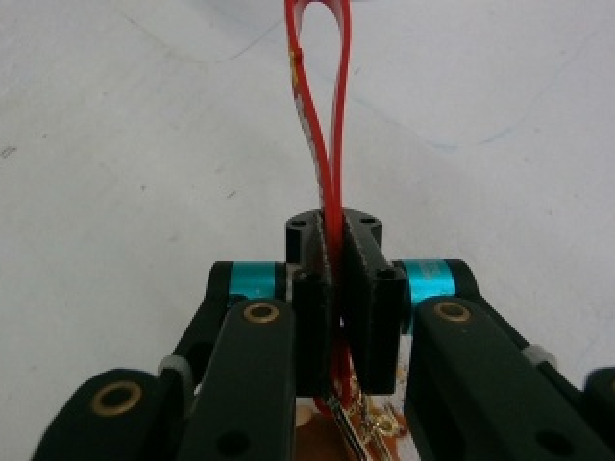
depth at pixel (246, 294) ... 8.7 cm.
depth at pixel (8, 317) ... 17.9 cm.
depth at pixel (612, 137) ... 18.6 cm.
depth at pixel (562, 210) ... 17.7 cm.
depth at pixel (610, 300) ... 16.4 cm.
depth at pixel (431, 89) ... 20.2 cm.
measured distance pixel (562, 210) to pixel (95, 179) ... 21.1 cm.
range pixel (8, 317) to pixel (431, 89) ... 22.2 cm.
